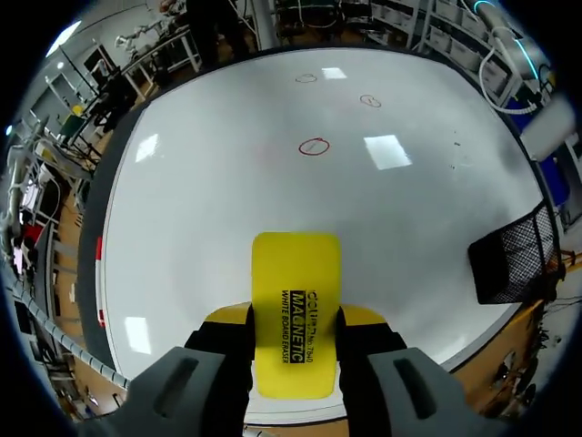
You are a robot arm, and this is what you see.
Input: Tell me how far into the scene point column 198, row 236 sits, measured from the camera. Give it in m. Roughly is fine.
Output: 0.17 metres.
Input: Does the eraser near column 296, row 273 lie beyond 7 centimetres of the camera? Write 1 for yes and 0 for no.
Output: 1
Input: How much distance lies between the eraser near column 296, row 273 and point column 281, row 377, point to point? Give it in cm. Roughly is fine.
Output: 6 centimetres.
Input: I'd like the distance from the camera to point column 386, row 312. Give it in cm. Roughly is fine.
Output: 14 centimetres.
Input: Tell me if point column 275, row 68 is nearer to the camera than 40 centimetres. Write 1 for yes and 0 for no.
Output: 1
